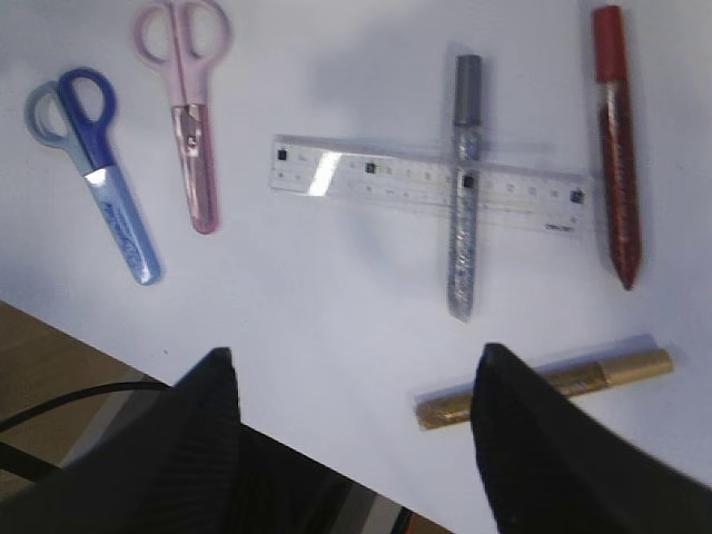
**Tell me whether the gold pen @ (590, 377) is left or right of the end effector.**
Right

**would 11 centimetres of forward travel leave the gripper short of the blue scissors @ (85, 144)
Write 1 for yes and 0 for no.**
1

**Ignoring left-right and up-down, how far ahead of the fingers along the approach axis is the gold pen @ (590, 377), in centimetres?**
12.0 centimetres

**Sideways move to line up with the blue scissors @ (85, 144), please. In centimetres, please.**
Left 14.4 centimetres

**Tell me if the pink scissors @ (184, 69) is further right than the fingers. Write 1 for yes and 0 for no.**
0

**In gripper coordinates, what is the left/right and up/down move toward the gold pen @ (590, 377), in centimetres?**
Right 12.0 centimetres, then down 10.0 centimetres

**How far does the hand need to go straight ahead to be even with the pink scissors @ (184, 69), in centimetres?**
21.2 centimetres

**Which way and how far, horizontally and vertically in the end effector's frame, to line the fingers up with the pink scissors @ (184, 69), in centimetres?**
Left 8.7 centimetres, then up 3.7 centimetres

